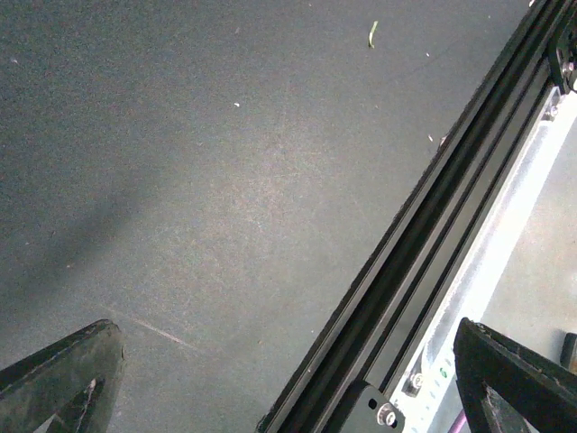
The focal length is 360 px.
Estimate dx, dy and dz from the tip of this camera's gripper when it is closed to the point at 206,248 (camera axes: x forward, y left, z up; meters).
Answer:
(0.080, 0.042, 0.018)

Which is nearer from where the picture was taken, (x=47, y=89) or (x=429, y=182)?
(x=47, y=89)

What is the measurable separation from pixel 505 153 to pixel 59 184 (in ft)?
1.26

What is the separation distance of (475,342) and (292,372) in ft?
0.50

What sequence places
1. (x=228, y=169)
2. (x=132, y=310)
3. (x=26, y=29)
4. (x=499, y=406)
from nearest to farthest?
(x=499, y=406) → (x=26, y=29) → (x=132, y=310) → (x=228, y=169)

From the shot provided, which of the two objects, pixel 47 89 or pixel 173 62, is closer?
pixel 47 89

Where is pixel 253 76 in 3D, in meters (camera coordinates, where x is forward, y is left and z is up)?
(0.184, 0.019, 0.074)

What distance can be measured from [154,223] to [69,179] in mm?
38

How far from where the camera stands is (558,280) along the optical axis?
468 mm

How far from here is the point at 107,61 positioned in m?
0.14

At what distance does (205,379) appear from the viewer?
0.18 meters

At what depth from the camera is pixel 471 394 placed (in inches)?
3.37

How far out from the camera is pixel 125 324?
0.513 feet

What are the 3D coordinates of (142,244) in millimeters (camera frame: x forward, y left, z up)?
(158, 66, -11)

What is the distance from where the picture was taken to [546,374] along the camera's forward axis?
0.06m

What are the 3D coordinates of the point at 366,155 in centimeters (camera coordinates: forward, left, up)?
(23.8, -5.1, 4.2)

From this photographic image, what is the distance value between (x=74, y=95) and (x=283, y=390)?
189mm

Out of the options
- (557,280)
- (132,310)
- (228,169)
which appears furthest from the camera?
(557,280)

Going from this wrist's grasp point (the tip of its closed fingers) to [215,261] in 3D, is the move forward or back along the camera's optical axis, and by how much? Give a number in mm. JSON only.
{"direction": "forward", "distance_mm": 84}

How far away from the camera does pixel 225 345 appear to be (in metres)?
0.19

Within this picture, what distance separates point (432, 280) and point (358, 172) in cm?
12.6

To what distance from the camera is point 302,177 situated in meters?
0.21

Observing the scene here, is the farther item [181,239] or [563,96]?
[563,96]

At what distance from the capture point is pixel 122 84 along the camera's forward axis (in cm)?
14.8

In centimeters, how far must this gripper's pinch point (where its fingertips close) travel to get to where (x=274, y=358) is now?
12.1

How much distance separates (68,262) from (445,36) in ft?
0.99

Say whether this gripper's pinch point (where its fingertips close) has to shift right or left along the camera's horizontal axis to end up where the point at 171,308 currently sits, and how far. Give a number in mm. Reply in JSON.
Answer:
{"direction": "left", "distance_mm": 57}
